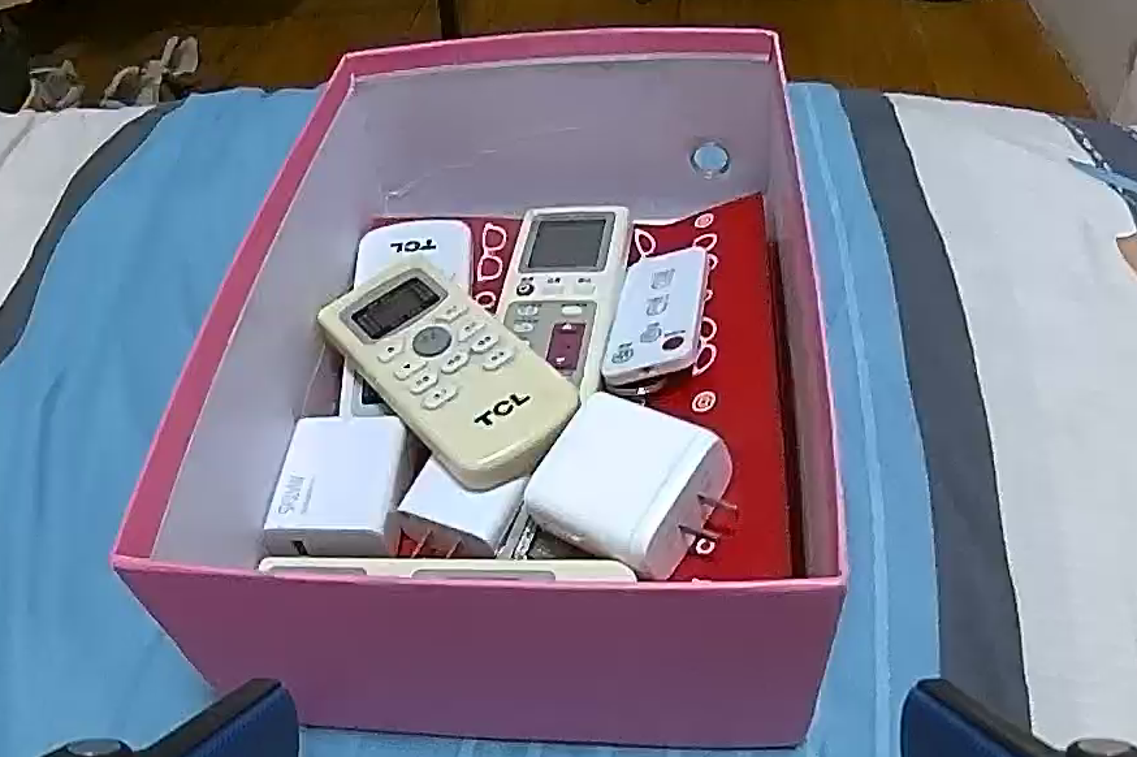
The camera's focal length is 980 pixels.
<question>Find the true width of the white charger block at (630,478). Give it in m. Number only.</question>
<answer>0.060</answer>
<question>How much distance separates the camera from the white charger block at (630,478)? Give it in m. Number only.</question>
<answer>0.335</answer>
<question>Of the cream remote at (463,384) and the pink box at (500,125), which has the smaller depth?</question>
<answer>cream remote</answer>
